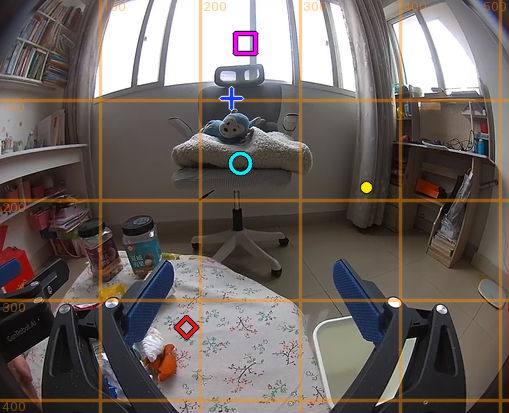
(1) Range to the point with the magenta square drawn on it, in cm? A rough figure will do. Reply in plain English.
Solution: Depth: 111 centimeters.
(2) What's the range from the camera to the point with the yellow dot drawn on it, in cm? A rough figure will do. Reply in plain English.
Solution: Roughly 123 centimeters from the viewpoint.
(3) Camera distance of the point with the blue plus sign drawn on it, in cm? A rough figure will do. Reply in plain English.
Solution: 108 centimeters.
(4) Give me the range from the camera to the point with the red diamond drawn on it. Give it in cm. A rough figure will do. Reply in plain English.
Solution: Its depth is about 33 centimeters.
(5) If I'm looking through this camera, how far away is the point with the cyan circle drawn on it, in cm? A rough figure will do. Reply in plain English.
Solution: The point with the cyan circle drawn on it sits about 70 centimeters away.
